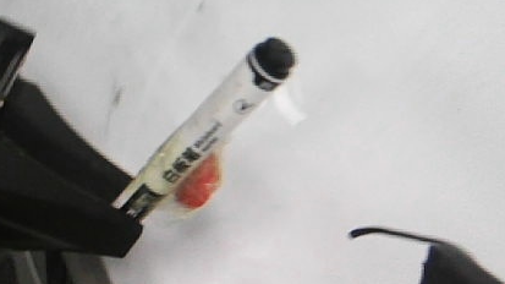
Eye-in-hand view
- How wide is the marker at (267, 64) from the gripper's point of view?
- Looks like 1.4 centimetres.
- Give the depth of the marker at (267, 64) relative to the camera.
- It's about 18.8 centimetres away.
